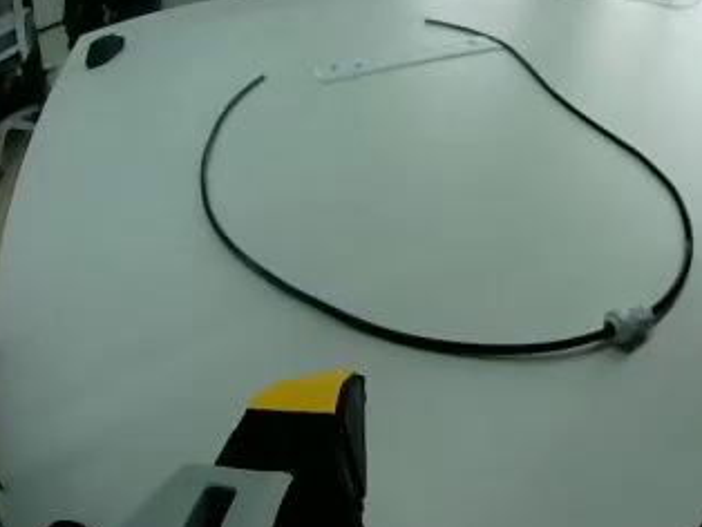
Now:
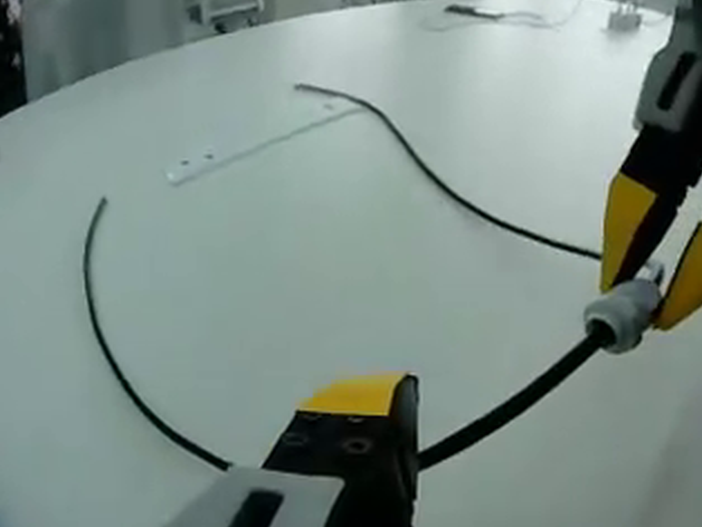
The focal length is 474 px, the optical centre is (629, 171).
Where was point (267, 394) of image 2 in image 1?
[391, 253]
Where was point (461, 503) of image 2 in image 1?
[556, 367]
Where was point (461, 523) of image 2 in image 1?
[552, 383]
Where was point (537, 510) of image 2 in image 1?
[624, 385]
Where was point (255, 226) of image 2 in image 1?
[397, 126]
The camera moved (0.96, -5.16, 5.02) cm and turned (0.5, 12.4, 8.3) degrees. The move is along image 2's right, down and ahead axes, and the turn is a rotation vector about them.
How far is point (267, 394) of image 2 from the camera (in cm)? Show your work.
Match in image 1: (391, 253)
Lens distortion: too large to triangulate
Estimated depth ~ 20.7 cm
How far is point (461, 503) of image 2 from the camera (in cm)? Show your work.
Match in image 1: (556, 367)
Lens distortion: too large to triangulate
Estimated depth ~ 19.7 cm
